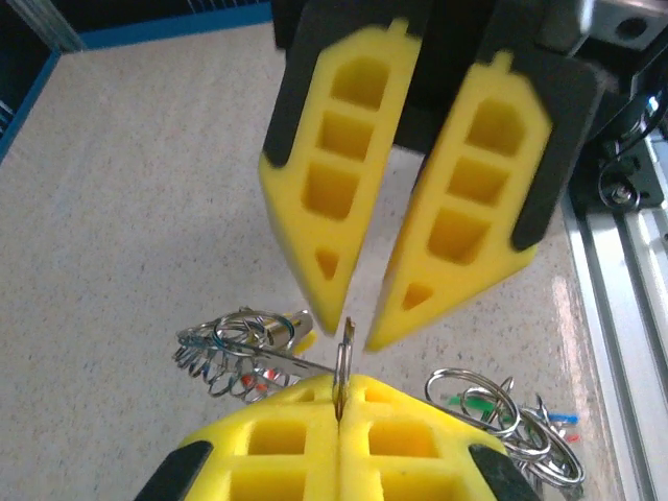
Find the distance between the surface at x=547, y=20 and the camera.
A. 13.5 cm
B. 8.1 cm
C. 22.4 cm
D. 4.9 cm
B. 8.1 cm
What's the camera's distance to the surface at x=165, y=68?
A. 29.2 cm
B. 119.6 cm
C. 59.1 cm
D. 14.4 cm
C. 59.1 cm
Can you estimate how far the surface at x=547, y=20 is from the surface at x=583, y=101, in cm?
1.8 cm
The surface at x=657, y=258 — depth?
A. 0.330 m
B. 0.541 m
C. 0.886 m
A. 0.330 m
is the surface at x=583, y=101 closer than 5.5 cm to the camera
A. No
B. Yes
A. No
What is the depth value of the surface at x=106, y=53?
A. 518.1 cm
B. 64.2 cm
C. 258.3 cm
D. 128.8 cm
B. 64.2 cm
